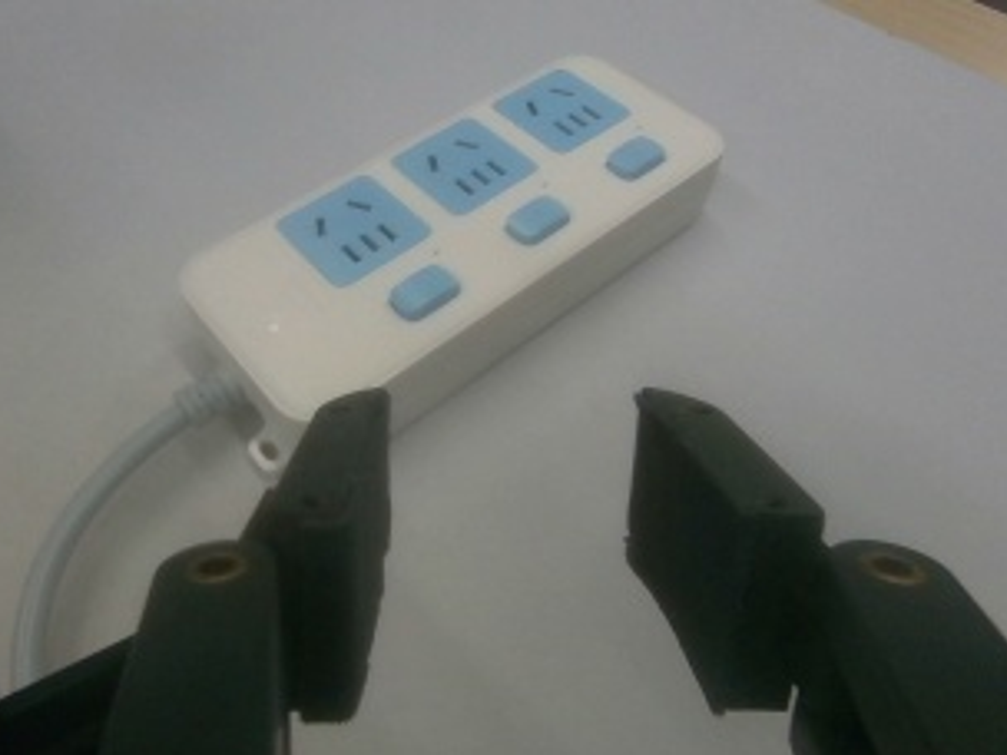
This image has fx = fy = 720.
Tell me the width of the power strip near (409,273) in the real world.
A: 7 centimeters B: 4 centimeters
Answer: A
If I'm looking through this camera, how far away is the power strip near (409,273)?
A: 13 centimeters B: 20 centimeters
Answer: B
